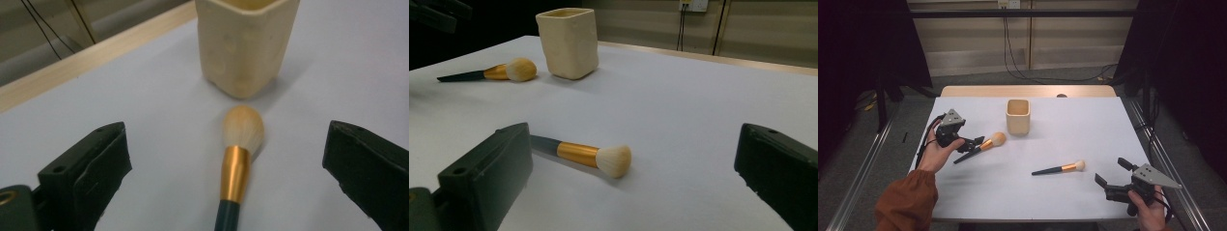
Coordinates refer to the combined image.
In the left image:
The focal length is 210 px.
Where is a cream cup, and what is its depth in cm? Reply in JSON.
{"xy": [243, 43], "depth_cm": 18.8}
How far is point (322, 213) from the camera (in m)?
0.172
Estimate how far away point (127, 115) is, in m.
0.247
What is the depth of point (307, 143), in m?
0.213
